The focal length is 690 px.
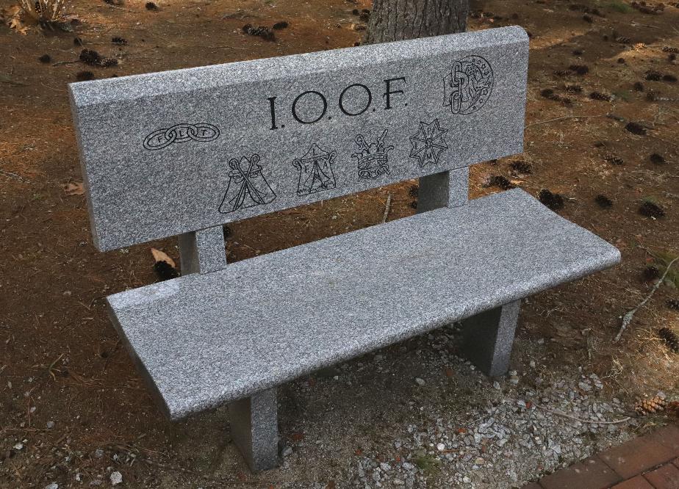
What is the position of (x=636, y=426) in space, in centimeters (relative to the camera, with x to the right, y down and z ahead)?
(131, 80, 303)

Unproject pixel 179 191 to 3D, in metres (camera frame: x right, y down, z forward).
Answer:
(-0.61, -0.20, 2.62)

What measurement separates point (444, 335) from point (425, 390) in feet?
1.26

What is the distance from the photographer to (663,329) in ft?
11.6

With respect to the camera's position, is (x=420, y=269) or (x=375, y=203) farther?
(x=375, y=203)

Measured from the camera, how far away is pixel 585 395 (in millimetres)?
3188

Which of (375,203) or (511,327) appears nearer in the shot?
(511,327)

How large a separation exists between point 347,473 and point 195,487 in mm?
597

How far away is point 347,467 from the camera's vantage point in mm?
2781

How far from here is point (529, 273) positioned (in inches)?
113

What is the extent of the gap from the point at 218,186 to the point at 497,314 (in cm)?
133

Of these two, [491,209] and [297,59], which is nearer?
[297,59]

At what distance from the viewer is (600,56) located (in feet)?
22.7

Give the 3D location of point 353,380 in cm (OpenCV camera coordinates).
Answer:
(7, 63, 318)

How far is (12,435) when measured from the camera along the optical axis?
2.76 meters

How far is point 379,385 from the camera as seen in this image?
10.4ft

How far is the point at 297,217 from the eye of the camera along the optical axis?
4.22 meters

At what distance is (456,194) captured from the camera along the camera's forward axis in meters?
3.36

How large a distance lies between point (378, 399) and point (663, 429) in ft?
4.11

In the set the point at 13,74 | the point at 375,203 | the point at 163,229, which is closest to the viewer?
the point at 163,229

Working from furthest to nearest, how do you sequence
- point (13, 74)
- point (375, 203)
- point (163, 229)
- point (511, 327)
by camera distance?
point (13, 74) → point (375, 203) → point (511, 327) → point (163, 229)

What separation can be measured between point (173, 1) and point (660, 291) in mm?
5659

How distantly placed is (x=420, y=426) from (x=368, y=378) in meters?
0.35
